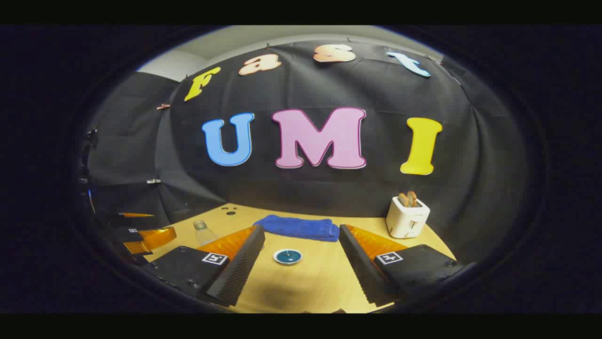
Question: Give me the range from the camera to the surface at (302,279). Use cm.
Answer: 32.9 centimeters

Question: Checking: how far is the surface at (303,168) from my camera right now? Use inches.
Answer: 24.8 inches

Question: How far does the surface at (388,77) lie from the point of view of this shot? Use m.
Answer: 0.441 meters

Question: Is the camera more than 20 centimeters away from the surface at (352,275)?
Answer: yes

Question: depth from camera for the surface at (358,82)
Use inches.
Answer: 19.2 inches

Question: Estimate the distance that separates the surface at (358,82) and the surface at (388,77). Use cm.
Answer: 14.8 centimeters

